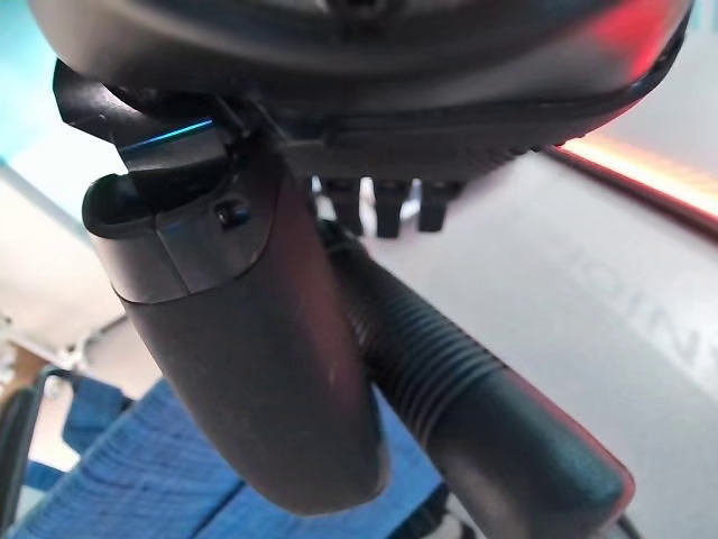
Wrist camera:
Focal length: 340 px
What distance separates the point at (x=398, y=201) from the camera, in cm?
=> 11.0 centimeters
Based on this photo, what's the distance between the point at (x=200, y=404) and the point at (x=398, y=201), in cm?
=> 8.1 centimeters
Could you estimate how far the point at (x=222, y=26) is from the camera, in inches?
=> 1.6 inches
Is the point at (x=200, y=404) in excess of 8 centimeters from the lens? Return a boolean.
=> false
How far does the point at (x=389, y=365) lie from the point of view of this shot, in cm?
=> 7.8 centimeters
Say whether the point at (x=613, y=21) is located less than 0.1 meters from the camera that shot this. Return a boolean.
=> true
